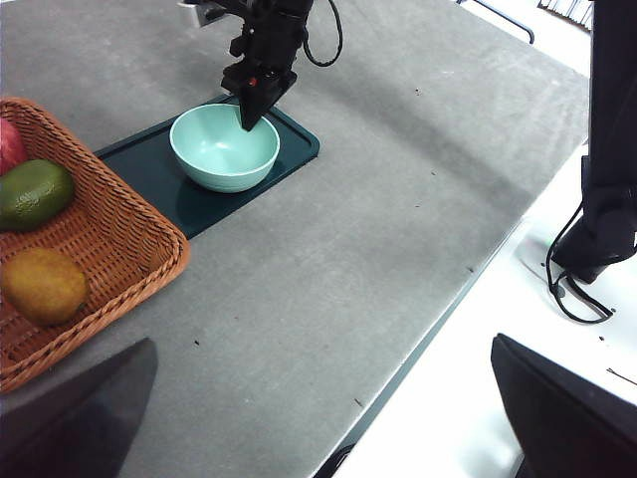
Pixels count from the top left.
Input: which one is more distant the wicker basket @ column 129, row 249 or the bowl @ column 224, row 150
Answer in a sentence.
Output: Of the wicker basket @ column 129, row 249 and the bowl @ column 224, row 150, the more distant from the viewpoint is the bowl.
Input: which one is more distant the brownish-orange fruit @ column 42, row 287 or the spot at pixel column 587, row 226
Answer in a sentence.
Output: Of the brownish-orange fruit @ column 42, row 287 and the spot at pixel column 587, row 226, the more distant from the viewpoint is the spot at pixel column 587, row 226.
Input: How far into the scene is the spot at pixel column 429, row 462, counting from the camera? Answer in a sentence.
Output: Relative to the camera, the spot at pixel column 429, row 462 sits at a depth of 39 centimeters.
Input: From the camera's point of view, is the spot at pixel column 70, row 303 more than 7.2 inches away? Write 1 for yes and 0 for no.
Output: 1
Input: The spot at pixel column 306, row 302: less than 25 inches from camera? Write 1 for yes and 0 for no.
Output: 1
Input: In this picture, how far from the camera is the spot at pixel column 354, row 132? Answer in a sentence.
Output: The z-distance from the camera to the spot at pixel column 354, row 132 is 65 centimeters.
